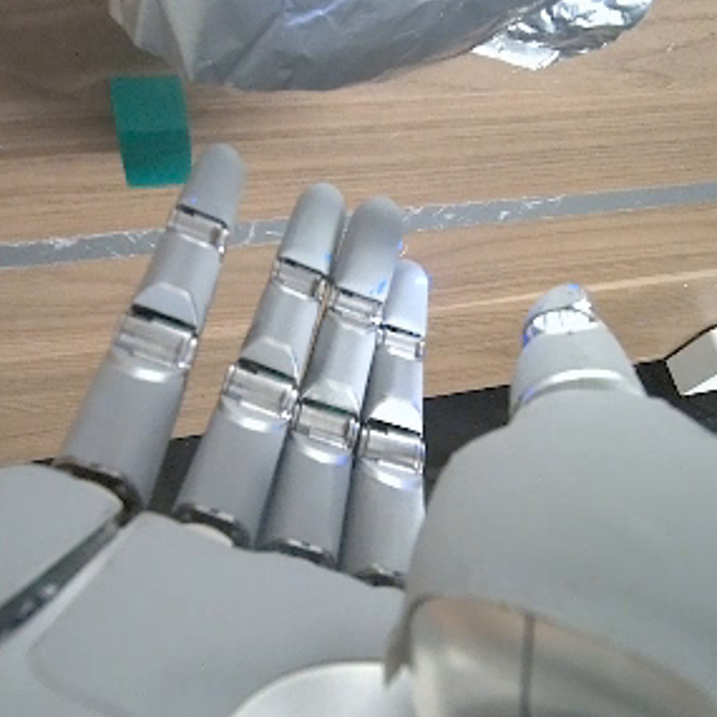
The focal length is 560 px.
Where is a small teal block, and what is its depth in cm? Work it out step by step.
Position in the image: (144, 94)
Edges: (115, 135), (188, 124)
Size in the image = √((188 − 115)² + (135 − 124)²) = 74 px
Real size ≈ 2.6 cm
Distance = focal length × real size / size in the image = 560 × 2.6 / 74 = 19.7 cm
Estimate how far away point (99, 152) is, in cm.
23.4
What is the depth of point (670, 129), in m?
0.30
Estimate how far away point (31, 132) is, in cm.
21.9
